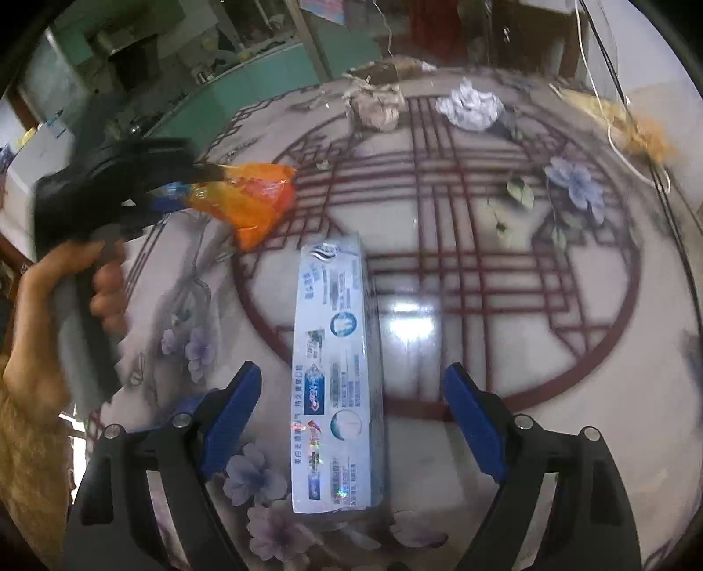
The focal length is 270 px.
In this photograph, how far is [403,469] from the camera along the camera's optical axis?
0.13 m

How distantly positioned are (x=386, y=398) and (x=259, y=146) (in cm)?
40.5

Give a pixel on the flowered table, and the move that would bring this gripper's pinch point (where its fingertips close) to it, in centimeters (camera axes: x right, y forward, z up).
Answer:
(571, 329), offset (14.7, 0.8, 1.4)

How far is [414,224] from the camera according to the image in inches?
8.25

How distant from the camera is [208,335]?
8.48 inches

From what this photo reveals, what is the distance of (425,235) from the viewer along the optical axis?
20.2cm

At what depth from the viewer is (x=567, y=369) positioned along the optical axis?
128mm

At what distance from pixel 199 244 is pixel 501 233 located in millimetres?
317

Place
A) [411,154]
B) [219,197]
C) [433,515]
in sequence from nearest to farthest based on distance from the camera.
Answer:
1. [433,515]
2. [219,197]
3. [411,154]

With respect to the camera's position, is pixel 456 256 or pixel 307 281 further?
pixel 456 256

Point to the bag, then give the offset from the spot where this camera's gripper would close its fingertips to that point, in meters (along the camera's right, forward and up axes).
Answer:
(255, 202), offset (-0.094, 0.107, 0.126)

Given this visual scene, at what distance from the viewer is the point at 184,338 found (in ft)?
0.73

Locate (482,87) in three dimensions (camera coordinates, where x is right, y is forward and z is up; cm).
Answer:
(22.2, 31.6, 35.5)

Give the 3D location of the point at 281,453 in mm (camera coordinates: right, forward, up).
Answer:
(-47, 153, -104)

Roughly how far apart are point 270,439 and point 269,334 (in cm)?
7.8

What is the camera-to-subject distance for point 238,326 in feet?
0.69

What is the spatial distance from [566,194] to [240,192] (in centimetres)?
31.3

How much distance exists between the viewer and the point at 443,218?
0.20 metres

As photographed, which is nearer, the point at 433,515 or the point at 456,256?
the point at 433,515
